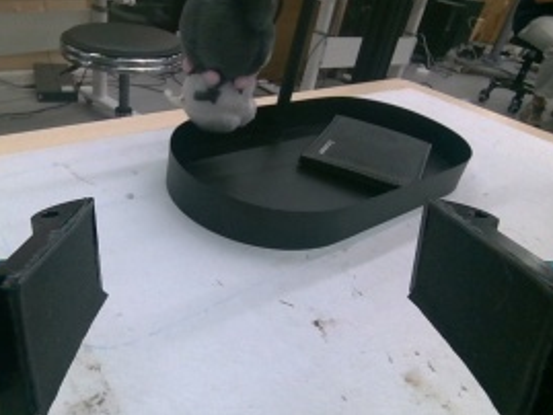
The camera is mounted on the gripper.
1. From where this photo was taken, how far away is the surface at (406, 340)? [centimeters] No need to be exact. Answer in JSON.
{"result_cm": 24}
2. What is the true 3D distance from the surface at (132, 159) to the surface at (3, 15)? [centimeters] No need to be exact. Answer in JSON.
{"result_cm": 149}
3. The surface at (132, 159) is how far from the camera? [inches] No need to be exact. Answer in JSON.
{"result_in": 14}
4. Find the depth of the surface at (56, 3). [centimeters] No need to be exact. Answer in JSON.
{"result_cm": 190}
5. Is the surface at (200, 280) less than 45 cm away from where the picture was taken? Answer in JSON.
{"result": true}
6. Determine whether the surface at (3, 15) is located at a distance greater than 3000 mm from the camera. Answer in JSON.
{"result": false}
